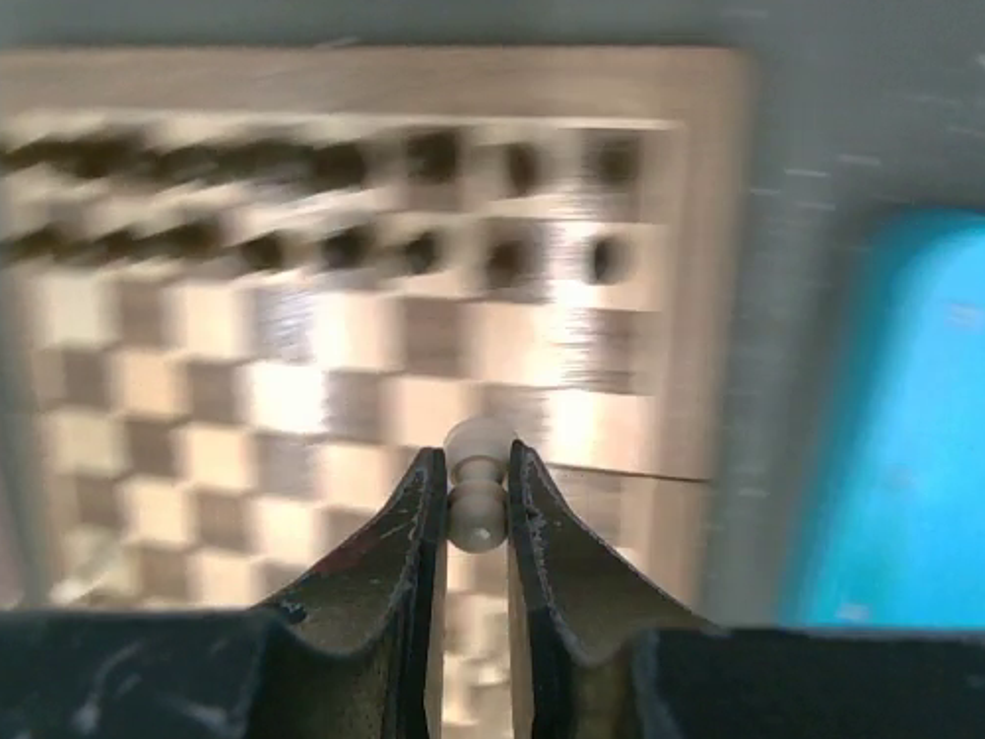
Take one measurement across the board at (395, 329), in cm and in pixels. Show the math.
Actual span ≈ 28.9 cm
Edge pixels: (8, 329), (723, 329)
Apparent span = 723 - 8 = 715 px
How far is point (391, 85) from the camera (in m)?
0.262
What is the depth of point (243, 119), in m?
0.277
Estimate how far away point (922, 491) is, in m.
0.276
